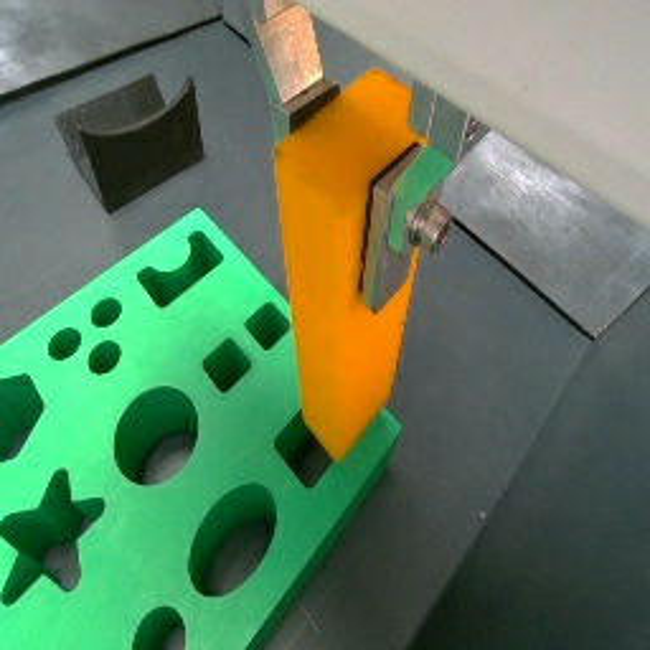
how far between the spot at pixel (562, 77) and the spot at pixel (305, 519)
Answer in m. Digits only. 0.214
Checking: how far is the spot at pixel (389, 278) from my camera right now in m? Digits only. 0.132
Between the spot at pixel (389, 278) and the spot at pixel (196, 435), what's the distance in m? Digits only. 0.218
